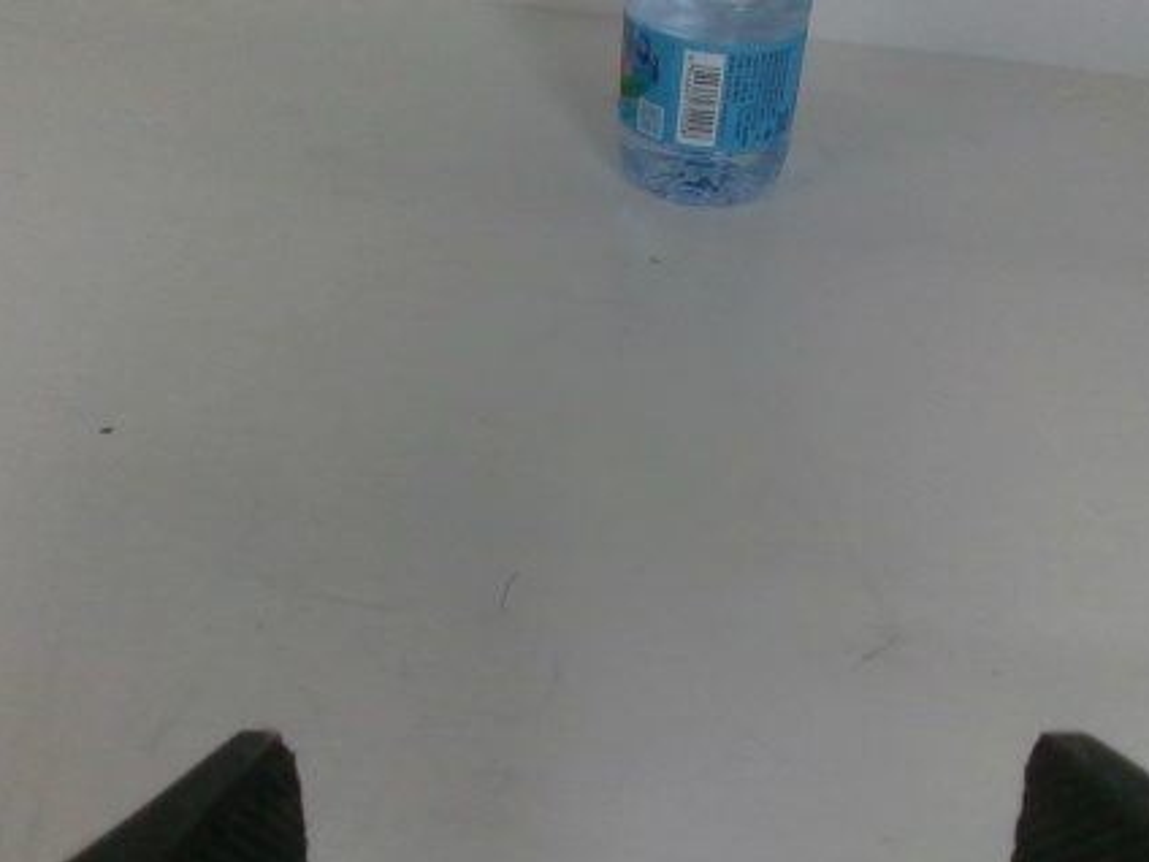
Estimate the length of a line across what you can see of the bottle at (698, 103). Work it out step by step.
Real span ≈ 6.5 cm
Edges: (621, 103), (795, 103)
Span in the image = 795 - 621 = 174 px
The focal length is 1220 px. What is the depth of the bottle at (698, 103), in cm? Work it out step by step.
Depth = focal length × real span / span in the image = 1220 × 6.5 / 174 = 45.6 cm
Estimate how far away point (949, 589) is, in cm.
32.6
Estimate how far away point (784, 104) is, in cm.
45.8
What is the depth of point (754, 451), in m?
0.363
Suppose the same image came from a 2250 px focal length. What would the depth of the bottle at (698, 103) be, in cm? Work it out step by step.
Depth = focal length × real span / span in the image = 2250 × 6.5 / 174 = 84.1 cm
